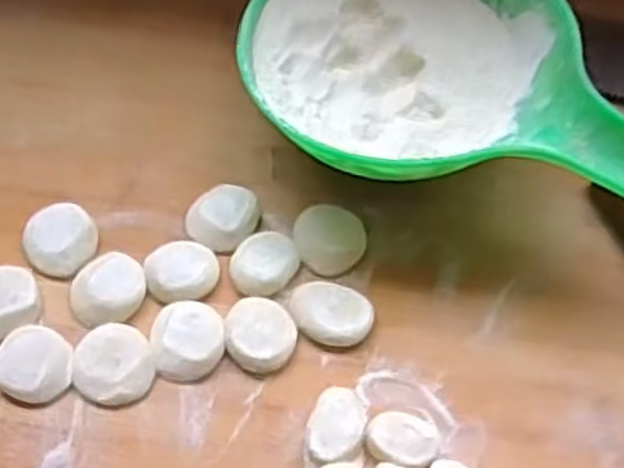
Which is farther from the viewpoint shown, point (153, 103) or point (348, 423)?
point (153, 103)

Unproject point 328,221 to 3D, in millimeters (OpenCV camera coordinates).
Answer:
(9, -7, 474)

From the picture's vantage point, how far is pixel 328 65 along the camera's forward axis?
1.591 feet

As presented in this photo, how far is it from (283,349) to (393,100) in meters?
0.150

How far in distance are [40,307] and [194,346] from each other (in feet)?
0.279

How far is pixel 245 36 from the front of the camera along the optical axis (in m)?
0.473

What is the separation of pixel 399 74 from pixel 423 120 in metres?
0.031

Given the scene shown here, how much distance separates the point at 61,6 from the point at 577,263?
35.9cm

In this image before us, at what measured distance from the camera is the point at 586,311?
46.6 centimetres

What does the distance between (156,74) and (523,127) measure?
22.1 cm

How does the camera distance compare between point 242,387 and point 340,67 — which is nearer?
point 242,387

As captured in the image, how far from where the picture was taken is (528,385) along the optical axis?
44.1 centimetres

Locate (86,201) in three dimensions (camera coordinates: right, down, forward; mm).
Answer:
(-126, -18, 479)

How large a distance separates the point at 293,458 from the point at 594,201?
0.219 metres

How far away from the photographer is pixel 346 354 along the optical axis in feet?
1.466

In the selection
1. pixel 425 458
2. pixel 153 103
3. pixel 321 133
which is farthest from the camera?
pixel 153 103

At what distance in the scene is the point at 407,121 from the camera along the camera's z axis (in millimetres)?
473

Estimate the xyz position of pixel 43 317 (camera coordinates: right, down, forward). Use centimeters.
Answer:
(-14.0, 4.4, 44.3)

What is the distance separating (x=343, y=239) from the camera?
0.472 m

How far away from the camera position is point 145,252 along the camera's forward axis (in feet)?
1.518

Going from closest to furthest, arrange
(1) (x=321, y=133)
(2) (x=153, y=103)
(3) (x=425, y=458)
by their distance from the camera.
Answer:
(3) (x=425, y=458) < (1) (x=321, y=133) < (2) (x=153, y=103)

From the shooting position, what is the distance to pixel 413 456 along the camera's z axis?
1.344 ft

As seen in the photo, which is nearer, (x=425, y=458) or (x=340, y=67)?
(x=425, y=458)
